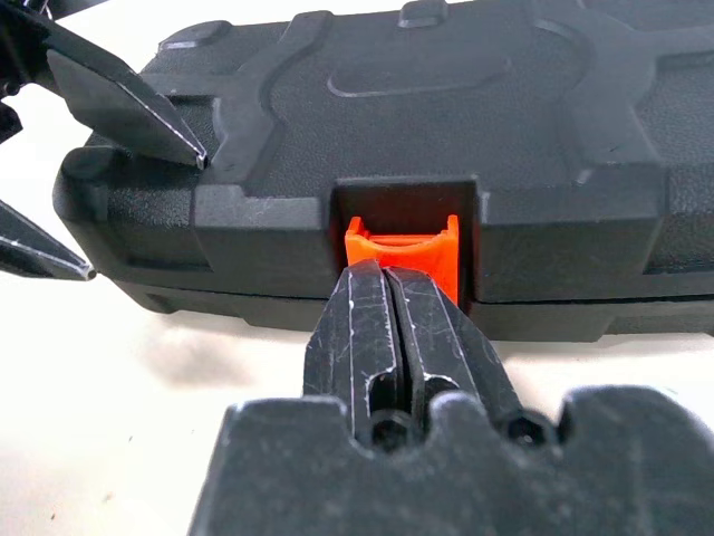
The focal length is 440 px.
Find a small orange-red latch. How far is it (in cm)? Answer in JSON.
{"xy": [398, 246], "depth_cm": 10.9}
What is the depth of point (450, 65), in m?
0.140
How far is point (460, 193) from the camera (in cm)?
10.5
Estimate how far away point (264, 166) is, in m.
0.120
